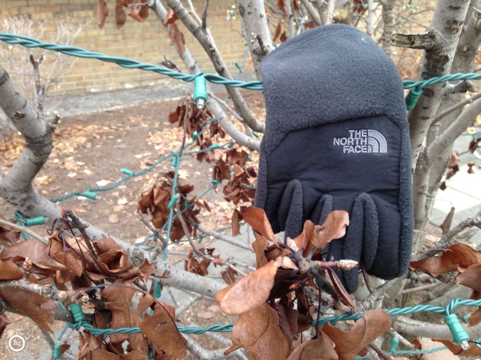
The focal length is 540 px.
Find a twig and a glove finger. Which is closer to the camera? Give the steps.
Twig: at (38, 85), depth: about 49.5 cm
Glove finger: at (360, 237), depth: about 41.9 cm
Depths: 41.9 < 49.5
Closer to the camera: glove finger
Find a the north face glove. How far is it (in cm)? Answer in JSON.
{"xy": [337, 147], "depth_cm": 42.6}
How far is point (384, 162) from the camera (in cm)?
42.4
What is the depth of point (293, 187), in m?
0.441
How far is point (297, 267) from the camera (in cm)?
31.6
